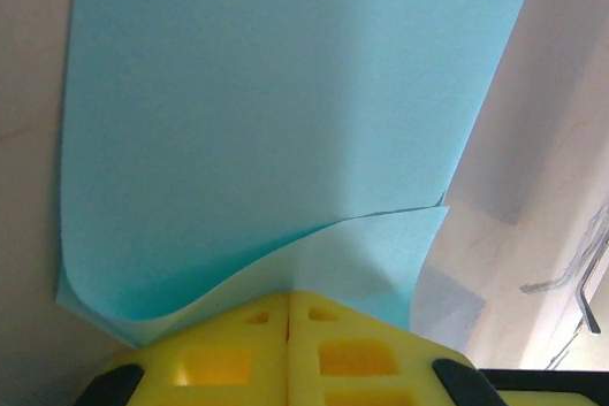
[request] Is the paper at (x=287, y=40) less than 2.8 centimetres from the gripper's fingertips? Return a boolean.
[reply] False
